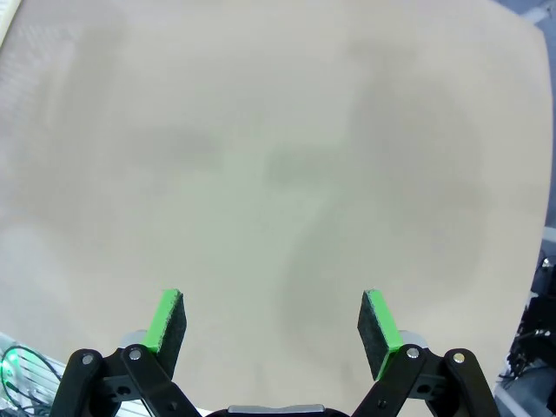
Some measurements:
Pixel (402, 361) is 22.3 cm above the table.
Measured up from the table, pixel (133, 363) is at 22.8 cm.
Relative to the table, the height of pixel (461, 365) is 22.8 cm.
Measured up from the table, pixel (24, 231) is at 0.0 cm.
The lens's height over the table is 30.3 cm.
